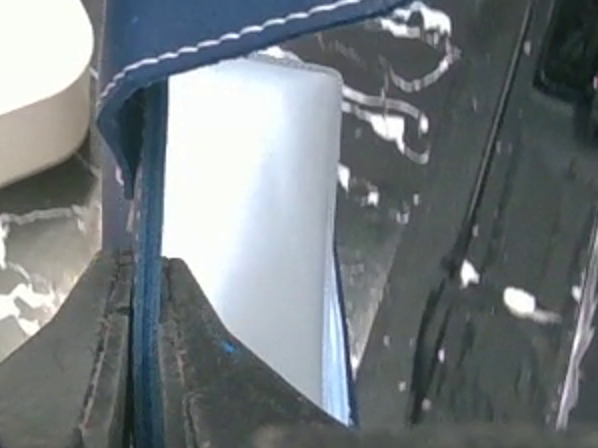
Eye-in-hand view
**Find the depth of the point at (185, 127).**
~195 mm

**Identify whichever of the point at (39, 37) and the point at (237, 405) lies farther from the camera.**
the point at (39, 37)

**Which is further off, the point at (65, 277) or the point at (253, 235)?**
the point at (65, 277)

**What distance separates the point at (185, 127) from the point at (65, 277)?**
~252 mm

